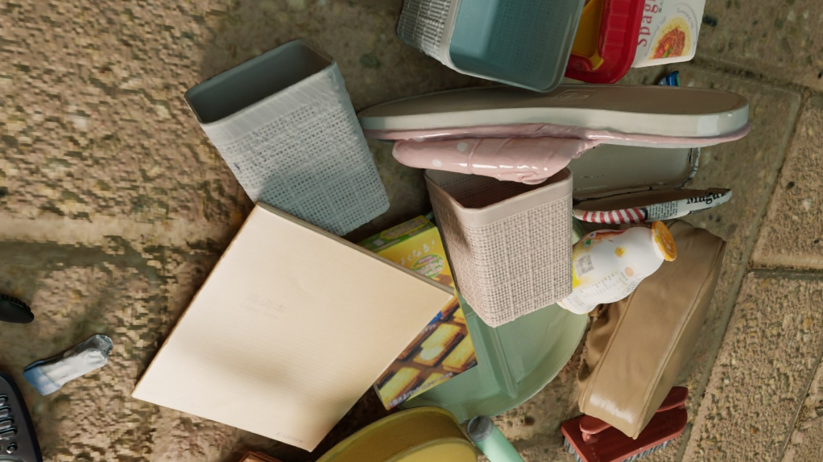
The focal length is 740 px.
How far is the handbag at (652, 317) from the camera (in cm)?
70.7
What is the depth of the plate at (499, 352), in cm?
66.1
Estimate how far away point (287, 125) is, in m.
0.457
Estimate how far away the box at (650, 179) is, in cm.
66.2
